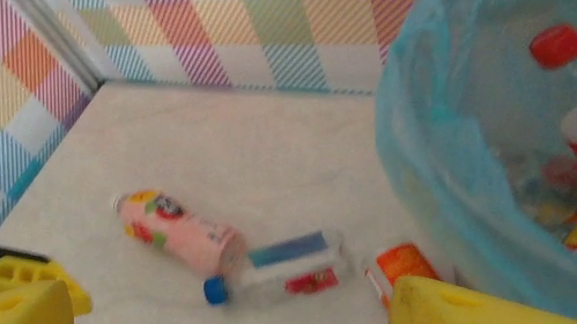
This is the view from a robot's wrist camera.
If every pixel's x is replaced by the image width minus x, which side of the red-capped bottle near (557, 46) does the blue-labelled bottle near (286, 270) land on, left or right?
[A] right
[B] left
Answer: [A] right
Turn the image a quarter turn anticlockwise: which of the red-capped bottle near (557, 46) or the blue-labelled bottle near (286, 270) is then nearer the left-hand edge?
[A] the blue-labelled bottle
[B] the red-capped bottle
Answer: [B] the red-capped bottle
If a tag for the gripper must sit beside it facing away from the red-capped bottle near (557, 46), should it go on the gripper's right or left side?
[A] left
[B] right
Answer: [A] left
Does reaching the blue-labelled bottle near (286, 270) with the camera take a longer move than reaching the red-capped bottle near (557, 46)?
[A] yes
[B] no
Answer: [A] yes
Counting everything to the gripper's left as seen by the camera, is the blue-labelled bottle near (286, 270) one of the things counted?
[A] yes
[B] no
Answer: [B] no
